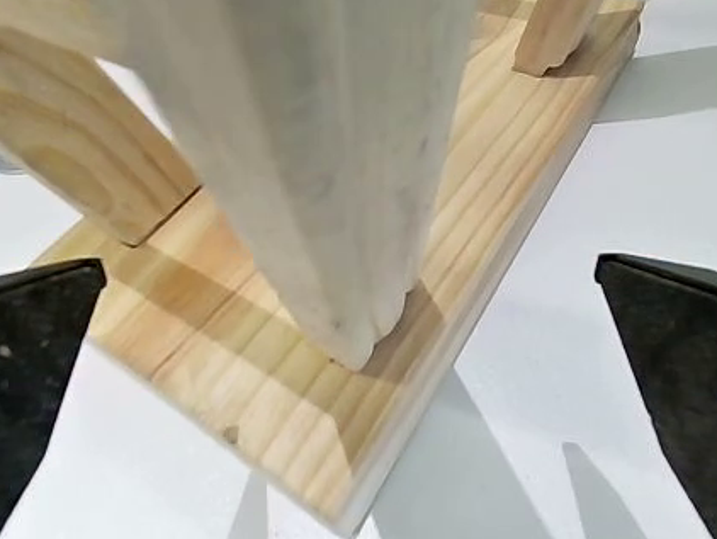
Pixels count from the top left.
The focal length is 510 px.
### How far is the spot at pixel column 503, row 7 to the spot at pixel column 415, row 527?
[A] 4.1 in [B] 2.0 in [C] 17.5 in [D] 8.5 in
[D]

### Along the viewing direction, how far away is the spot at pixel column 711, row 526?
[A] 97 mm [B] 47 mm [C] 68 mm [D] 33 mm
[C]

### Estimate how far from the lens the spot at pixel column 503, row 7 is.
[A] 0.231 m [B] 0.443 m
[A]

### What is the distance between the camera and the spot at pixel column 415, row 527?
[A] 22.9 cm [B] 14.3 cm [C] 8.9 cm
[B]

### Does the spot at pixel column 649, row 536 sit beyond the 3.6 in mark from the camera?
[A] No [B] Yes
[B]

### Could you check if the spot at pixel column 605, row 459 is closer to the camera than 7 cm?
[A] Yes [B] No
[B]

